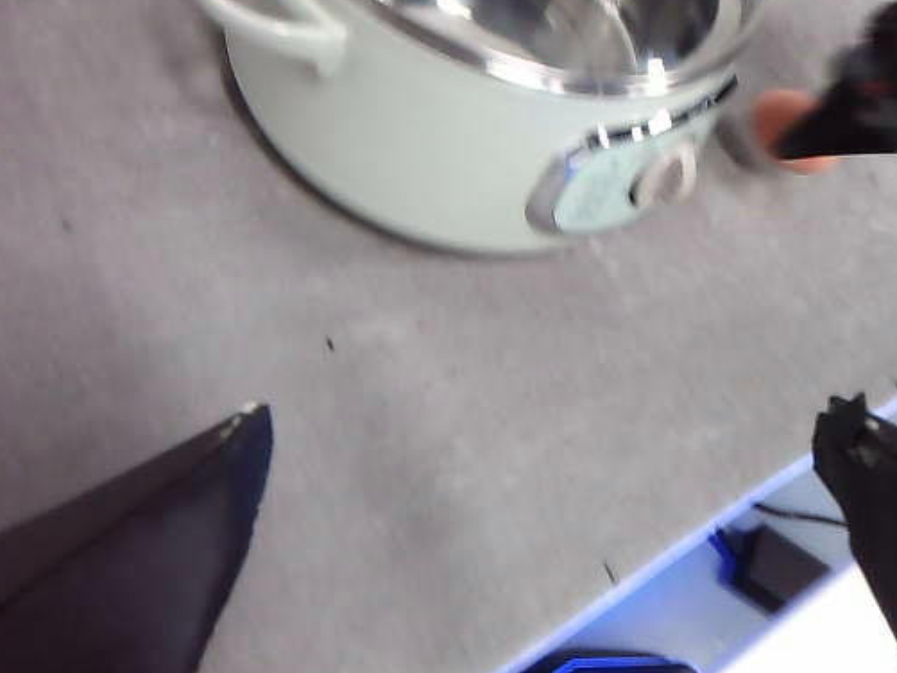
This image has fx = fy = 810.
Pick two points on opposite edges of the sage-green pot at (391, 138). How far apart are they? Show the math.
Physical span: about 23.4 cm
Opposite edges: (226, 44), (742, 44)
Span in pixels = 742 - 226 = 516 px
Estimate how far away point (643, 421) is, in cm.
40.2
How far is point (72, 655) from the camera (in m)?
0.08
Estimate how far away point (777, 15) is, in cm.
63.9
